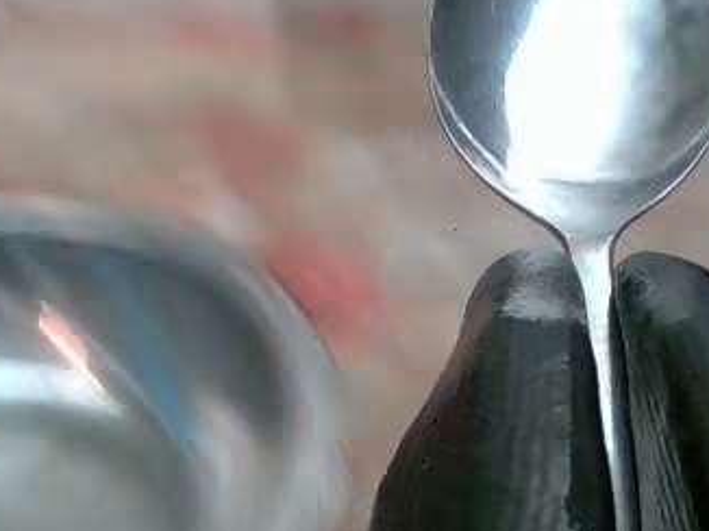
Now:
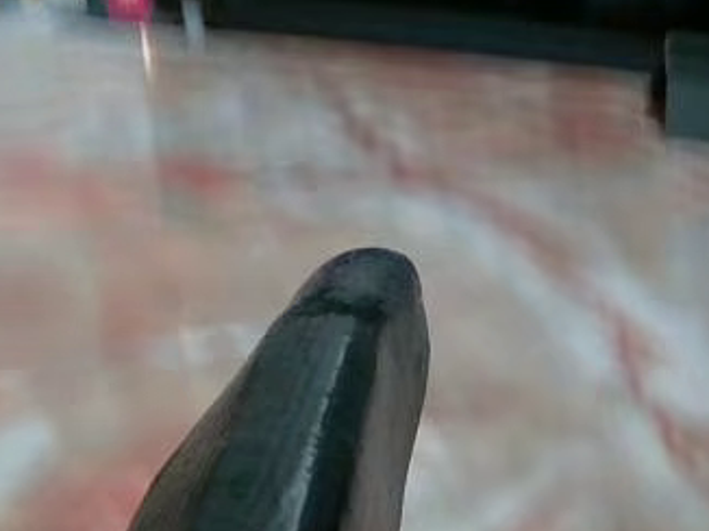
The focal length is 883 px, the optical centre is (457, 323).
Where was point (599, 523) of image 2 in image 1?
out of view
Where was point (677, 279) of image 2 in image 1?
out of view
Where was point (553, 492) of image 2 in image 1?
hidden
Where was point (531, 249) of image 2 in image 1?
hidden
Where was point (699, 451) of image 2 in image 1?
out of view
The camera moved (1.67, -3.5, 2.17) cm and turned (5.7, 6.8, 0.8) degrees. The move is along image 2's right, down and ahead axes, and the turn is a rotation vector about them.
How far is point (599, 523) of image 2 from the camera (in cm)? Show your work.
Match in image 1: out of view, so can't triangulate
Estimated depth ≈ 24.3 cm
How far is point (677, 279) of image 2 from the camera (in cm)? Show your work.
Match in image 1: out of view, so can't triangulate
Estimated depth ≈ 38.5 cm
